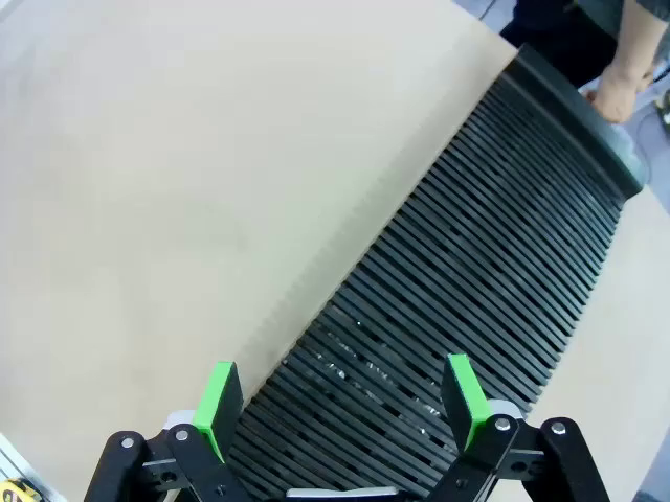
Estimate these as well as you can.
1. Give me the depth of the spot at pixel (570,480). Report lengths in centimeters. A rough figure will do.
7 cm
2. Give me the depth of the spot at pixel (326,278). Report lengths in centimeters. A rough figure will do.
25 cm
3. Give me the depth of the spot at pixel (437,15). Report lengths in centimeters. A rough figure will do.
29 cm
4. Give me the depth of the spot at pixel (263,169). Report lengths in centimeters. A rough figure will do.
27 cm
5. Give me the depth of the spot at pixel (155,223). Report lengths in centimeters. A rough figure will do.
26 cm
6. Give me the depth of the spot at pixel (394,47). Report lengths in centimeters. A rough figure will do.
28 cm
